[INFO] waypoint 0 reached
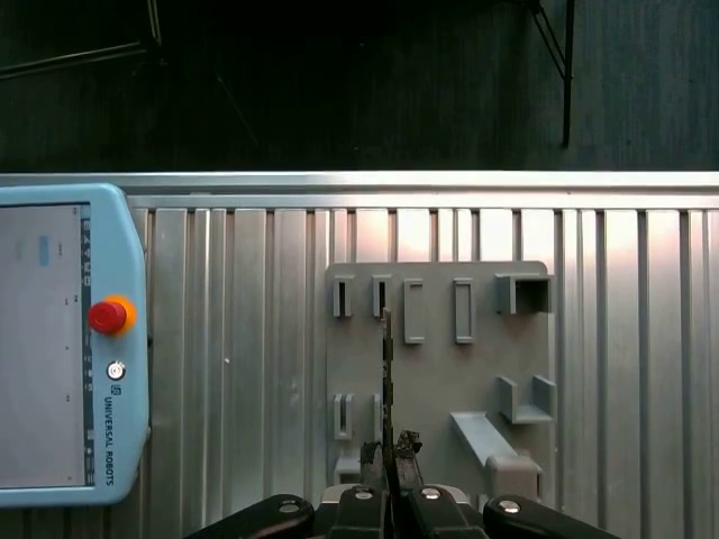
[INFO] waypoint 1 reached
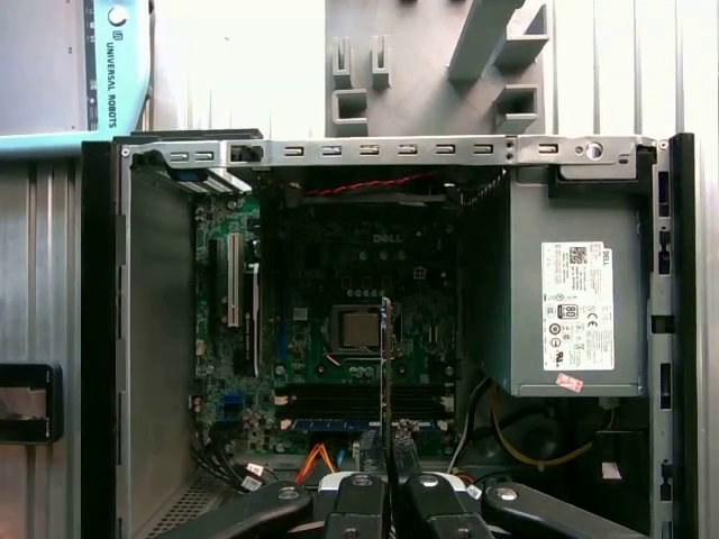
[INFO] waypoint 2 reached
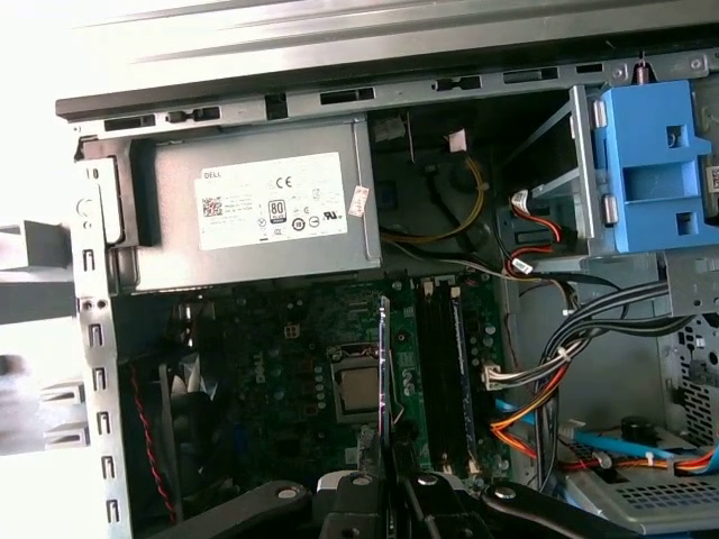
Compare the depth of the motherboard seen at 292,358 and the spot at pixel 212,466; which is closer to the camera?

Between the motherboard seen at 292,358 and the spot at pixel 212,466, the one closer to the camera is the spot at pixel 212,466.

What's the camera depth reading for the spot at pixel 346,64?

Judging by eye, the spot at pixel 346,64 is 21.7 cm from the camera.

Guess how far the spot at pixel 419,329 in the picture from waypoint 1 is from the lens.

Looking through the camera, the spot at pixel 419,329 in the picture from waypoint 1 is about 41.0 cm away.

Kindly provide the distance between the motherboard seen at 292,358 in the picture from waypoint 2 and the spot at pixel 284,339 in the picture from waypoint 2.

A string stretched from the motherboard seen at 292,358 in the picture from waypoint 2 to the spot at pixel 284,339 in the picture from waypoint 2 would measure 1.7 cm.

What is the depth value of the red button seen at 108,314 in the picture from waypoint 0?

The distance between the lens and the red button seen at 108,314 in the picture from waypoint 0 is 38.2 cm.

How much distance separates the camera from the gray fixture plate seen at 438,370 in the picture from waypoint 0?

Measured from the camera, the gray fixture plate seen at 438,370 in the picture from waypoint 0 is 41.7 cm away.

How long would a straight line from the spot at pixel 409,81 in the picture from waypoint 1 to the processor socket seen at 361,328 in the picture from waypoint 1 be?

The distance from the spot at pixel 409,81 in the picture from waypoint 1 to the processor socket seen at 361,328 in the picture from waypoint 1 is 23.9 cm.

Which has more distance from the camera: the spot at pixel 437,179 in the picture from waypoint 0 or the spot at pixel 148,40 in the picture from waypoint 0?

Of the spot at pixel 148,40 in the picture from waypoint 0 and the spot at pixel 437,179 in the picture from waypoint 0, the camera is farther from the spot at pixel 148,40 in the picture from waypoint 0.

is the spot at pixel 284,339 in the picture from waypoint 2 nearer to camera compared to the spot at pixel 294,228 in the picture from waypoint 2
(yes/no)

No

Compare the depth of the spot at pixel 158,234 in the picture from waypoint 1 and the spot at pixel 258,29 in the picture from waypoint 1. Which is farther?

Depth comparison of the spot at pixel 158,234 in the picture from waypoint 1 and the spot at pixel 258,29 in the picture from waypoint 1: the farther is the spot at pixel 258,29 in the picture from waypoint 1.

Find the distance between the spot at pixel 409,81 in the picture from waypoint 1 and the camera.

The distance from the camera to the spot at pixel 409,81 in the picture from waypoint 1 is 42.4 cm.

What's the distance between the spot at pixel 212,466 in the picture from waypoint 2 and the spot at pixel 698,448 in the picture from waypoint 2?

The segment joining the spot at pixel 212,466 in the picture from waypoint 2 and the spot at pixel 698,448 in the picture from waypoint 2 has a length of 35.5 cm.

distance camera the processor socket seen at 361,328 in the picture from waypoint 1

Looking through the camera, the processor socket seen at 361,328 in the picture from waypoint 1 is about 40.7 cm away.

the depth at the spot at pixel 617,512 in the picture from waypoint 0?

Measured from the camera, the spot at pixel 617,512 in the picture from waypoint 0 is 41.3 cm away.

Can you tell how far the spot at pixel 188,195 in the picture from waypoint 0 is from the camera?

Judging by eye, the spot at pixel 188,195 in the picture from waypoint 0 is 43.7 cm from the camera.

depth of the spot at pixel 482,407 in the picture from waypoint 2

The z-distance from the camera to the spot at pixel 482,407 in the picture from waypoint 2 is 35.6 cm.

